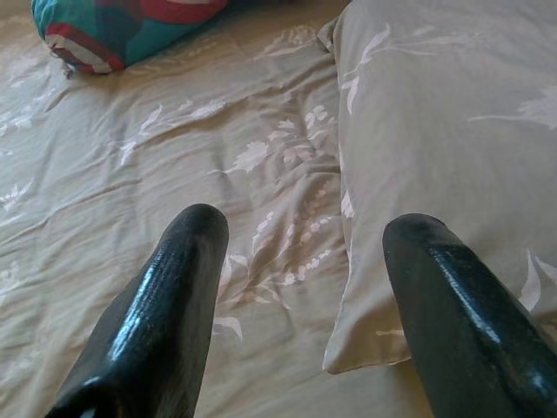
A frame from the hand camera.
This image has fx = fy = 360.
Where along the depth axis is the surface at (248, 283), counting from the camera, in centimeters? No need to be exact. 40 cm.
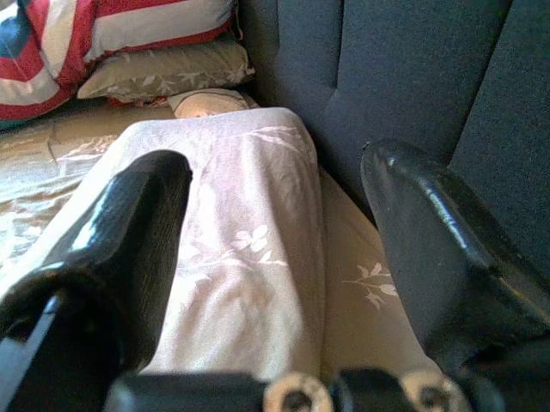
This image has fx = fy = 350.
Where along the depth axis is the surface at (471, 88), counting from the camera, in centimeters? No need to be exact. 32 cm.
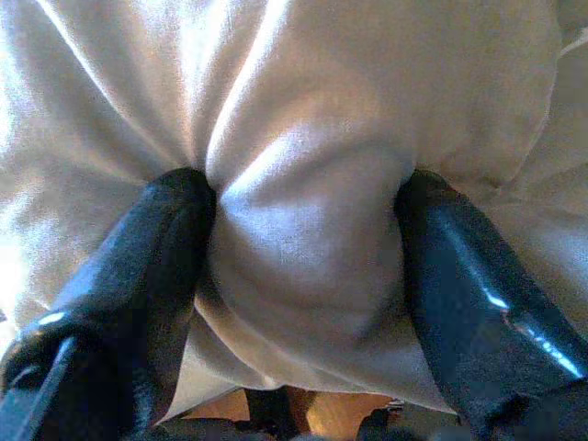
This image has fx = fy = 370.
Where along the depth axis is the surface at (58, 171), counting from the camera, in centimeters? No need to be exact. 9 cm.
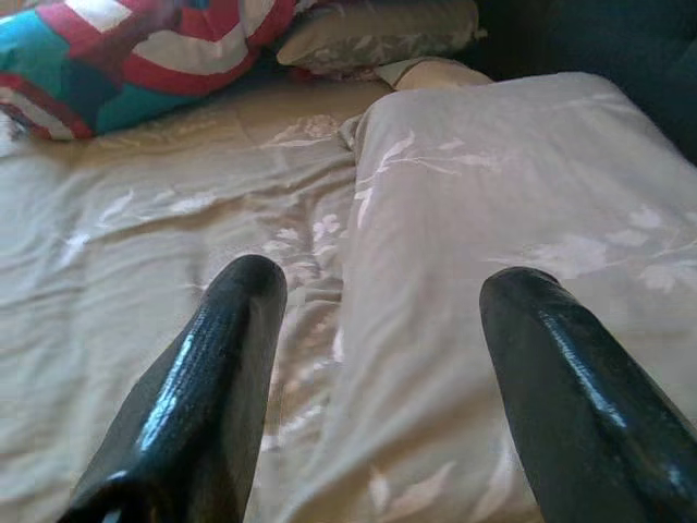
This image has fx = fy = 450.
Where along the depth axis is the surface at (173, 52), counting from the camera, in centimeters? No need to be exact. 71 cm.
